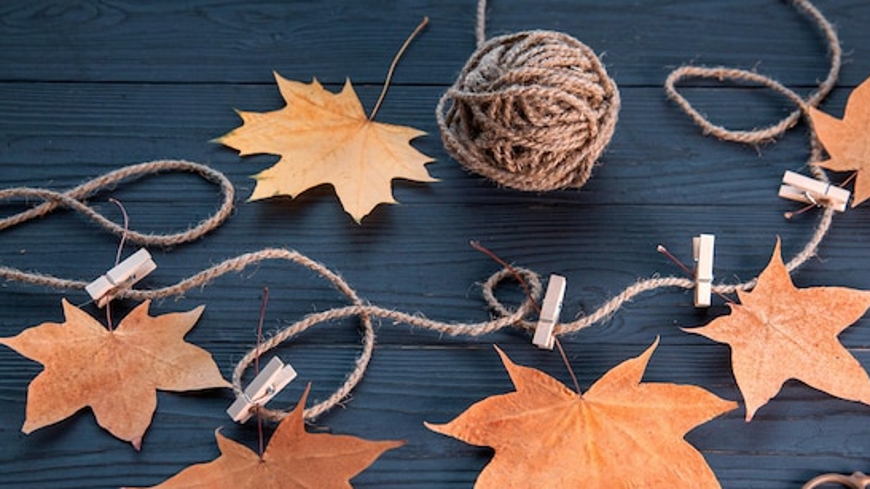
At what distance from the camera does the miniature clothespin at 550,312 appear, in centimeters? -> 64.1 cm.
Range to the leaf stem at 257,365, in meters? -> 0.644 m.
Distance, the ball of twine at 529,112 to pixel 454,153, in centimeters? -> 5.6 cm.
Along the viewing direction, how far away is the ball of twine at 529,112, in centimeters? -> 65.2 cm.
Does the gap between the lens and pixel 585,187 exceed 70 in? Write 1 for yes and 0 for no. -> 0
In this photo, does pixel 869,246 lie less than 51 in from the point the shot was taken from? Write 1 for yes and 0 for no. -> 1
